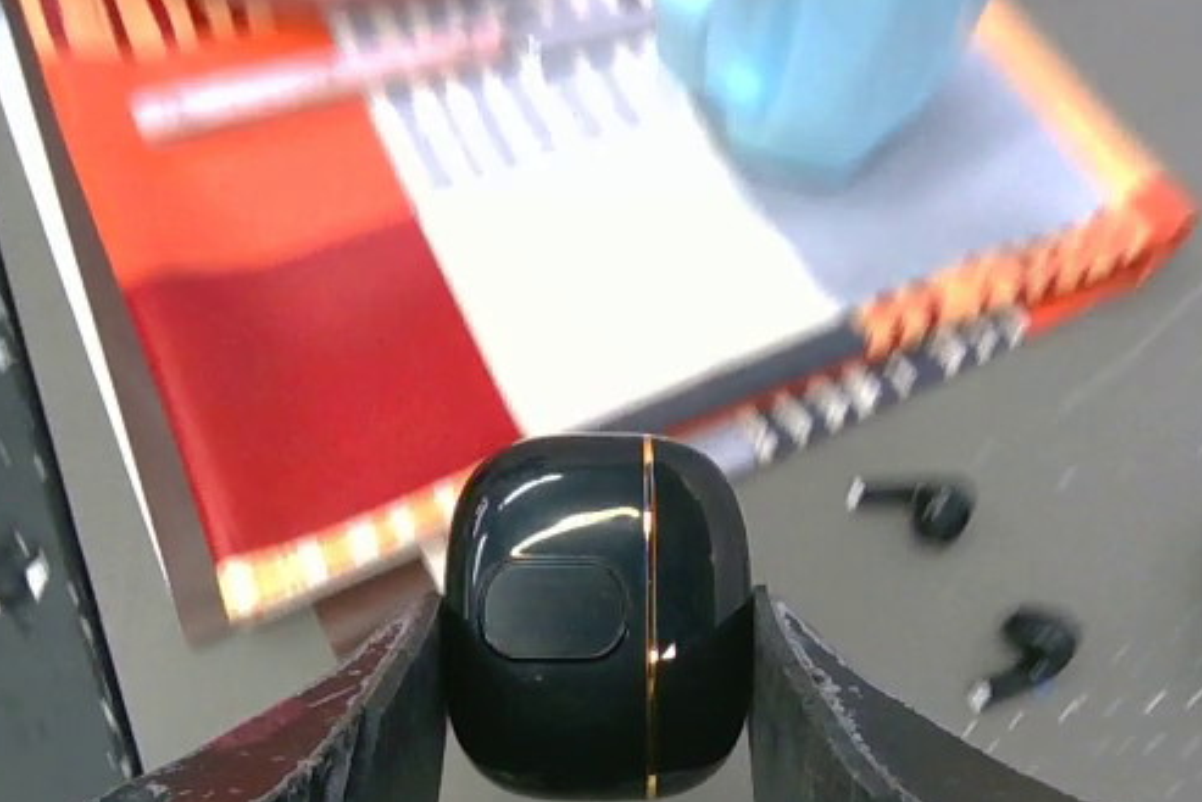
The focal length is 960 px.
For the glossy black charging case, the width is 4.3 cm.
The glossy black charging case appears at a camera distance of 13.2 cm.
